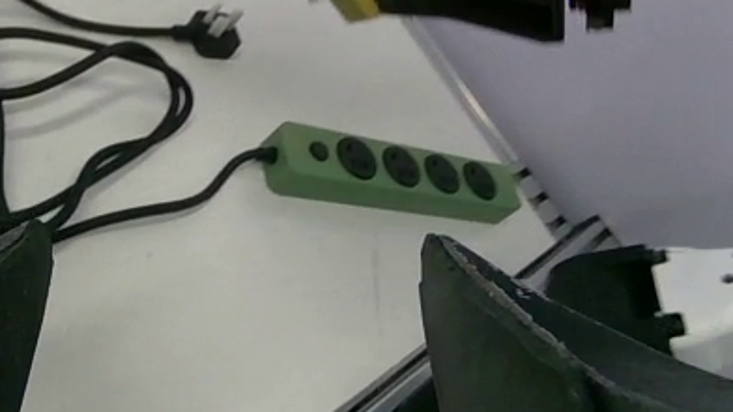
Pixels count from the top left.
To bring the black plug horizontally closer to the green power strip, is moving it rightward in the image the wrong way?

no

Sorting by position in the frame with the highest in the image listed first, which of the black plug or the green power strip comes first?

the black plug

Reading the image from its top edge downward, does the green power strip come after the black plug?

yes

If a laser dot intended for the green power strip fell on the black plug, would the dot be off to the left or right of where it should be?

left

